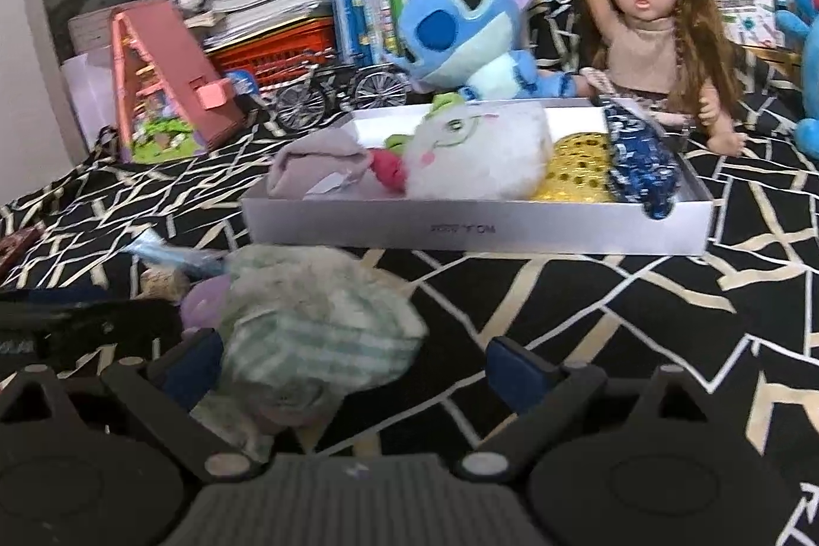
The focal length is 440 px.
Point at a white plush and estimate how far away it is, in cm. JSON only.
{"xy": [482, 150], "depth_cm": 24.5}
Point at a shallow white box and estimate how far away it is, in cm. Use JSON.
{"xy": [475, 227], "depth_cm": 24.4}
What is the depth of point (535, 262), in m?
0.231
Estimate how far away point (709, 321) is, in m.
0.159
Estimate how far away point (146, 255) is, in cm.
28.0
